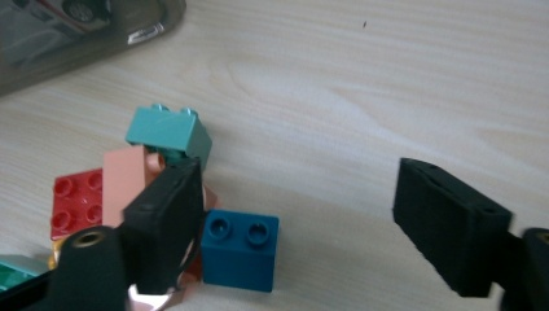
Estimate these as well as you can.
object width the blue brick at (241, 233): 0.03 meters
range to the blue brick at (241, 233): 0.12 meters
